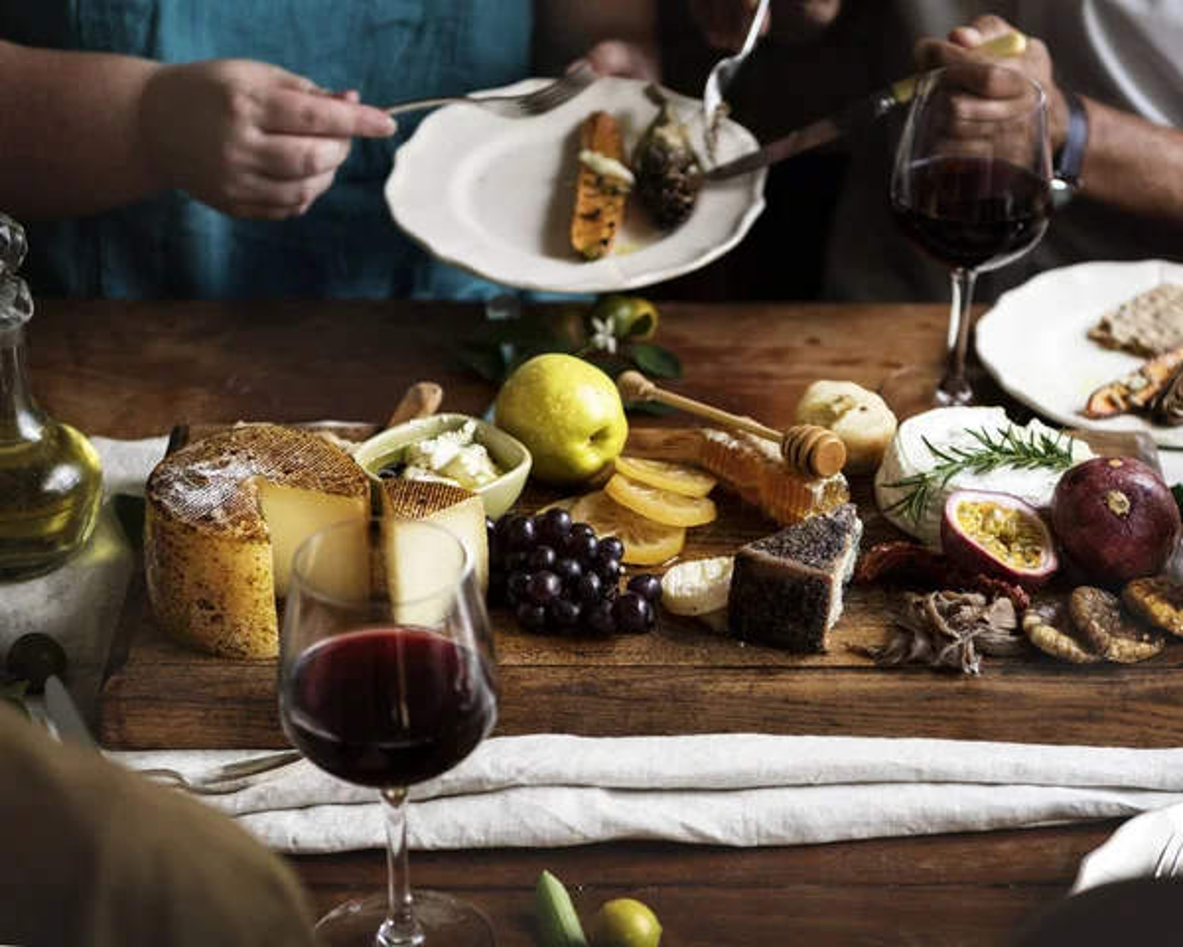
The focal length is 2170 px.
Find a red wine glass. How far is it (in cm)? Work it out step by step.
Location: (971, 198)
Opposite edges: (935, 403), (990, 68)
Size in the image = sqrt((990 - 935)^2 + (403 - 68)^2) = 339 px
Real size ≈ 21.1 cm
Distance = focal length * real size / size in the image = 2170 * 21.1 / 339 = 135.1 cm
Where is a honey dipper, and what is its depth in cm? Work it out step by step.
Location: (791, 440)
Opposite edges: (618, 379), (844, 462)
Size in the image = sqrt((844 - 618)^2 + (462 - 379)^2) = 241 px
Real size ≈ 13.6 cm
Distance = focal length * real size / size in the image = 2170 * 13.6 / 241 = 122.5 cm
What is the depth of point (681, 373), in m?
1.434
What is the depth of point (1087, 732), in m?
1.136
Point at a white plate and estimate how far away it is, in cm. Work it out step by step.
Location: (533, 194)
Opposite edges: (387, 182), (762, 210)
Size in the image = sqrt((762 - 387)^2 + (210 - 182)^2) = 376 px
Real size ≈ 26.0 cm
Distance = focal length * real size / size in the image = 2170 * 26.0 / 376 = 150.1 cm
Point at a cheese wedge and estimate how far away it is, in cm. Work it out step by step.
Location: (239, 531)
Opposite edges: (168, 634), (306, 435)
Size in the image = sqrt((306 - 168)^2 + (634 - 435)^2) = 242 px
Real size ≈ 12.6 cm
Distance = focal length * real size / size in the image = 2170 * 12.6 / 242 = 113.0 cm
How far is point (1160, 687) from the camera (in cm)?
113.1
